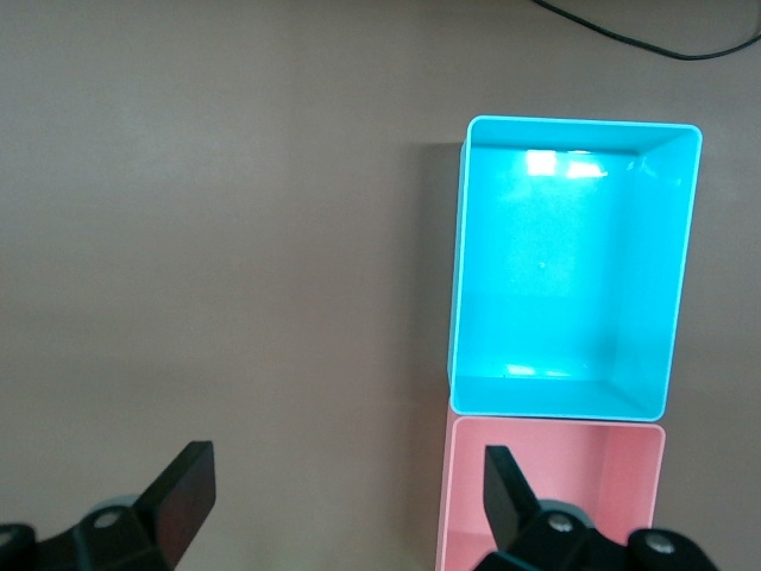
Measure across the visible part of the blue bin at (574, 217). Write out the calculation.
Real size ~ 32.3 cm
Edges: (564, 417), (583, 120)
Apparent size = sqrt((583 - 564)**2 + (417 - 120)**2) = 298 px
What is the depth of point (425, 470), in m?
0.625
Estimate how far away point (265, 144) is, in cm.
56.7
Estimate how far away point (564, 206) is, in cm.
57.5
